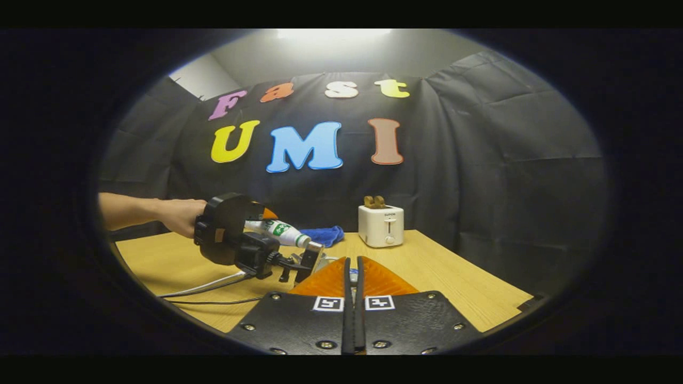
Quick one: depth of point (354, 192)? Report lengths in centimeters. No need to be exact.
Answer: Its depth is about 75 cm.
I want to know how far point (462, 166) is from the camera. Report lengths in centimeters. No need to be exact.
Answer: Somewhere near 57 cm.
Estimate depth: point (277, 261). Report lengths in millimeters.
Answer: Its depth is about 221 mm.
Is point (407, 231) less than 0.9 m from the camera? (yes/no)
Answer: Yes
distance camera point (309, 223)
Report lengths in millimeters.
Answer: The depth is 768 mm.
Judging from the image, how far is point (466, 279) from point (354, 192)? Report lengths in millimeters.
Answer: My estimate is 597 mm.
